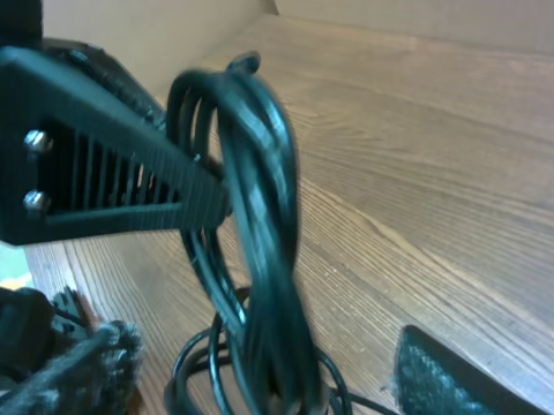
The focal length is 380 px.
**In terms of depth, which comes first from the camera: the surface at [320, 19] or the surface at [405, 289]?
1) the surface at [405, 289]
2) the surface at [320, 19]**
1

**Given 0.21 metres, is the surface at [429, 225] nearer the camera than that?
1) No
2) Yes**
1

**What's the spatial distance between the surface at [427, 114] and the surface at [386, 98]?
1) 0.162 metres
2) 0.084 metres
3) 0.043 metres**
2

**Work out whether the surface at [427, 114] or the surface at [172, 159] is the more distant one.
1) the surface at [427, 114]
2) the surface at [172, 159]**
1

